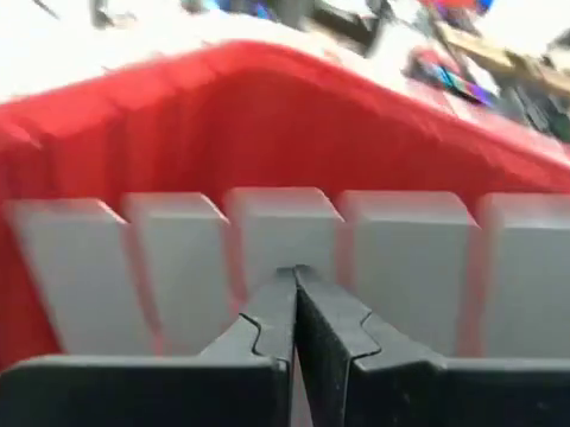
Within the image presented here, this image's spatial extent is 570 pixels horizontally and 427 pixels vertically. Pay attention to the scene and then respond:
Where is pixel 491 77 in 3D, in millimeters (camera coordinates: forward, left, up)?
(1691, -874, 580)

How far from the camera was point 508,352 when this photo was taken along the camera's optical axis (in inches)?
5.22

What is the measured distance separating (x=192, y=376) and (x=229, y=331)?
0.110 feet

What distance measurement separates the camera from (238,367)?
0.034 m

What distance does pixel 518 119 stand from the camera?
1.705 meters

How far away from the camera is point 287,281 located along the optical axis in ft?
0.298

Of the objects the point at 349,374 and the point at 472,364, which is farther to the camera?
the point at 349,374

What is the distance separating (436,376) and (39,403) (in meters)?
0.037

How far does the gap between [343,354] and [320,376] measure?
0.017m

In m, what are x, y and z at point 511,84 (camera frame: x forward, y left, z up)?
(1.661, -0.941, 0.538)

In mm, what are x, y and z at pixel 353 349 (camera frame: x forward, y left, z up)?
(61, -11, -21)

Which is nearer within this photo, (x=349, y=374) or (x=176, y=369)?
(x=176, y=369)

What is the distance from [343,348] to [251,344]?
0.015 m

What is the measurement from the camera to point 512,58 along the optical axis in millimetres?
1693

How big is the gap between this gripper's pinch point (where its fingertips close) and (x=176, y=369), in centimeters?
7.7

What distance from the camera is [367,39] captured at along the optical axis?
1.567m

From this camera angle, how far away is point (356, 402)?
57mm

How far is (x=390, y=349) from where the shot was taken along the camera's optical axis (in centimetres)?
6.1

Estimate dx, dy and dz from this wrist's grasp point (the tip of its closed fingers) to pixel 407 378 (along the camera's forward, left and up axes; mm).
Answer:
(-67, -10, 2)

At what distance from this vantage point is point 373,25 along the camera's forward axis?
1.535 m

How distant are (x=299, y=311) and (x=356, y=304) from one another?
0.014 metres
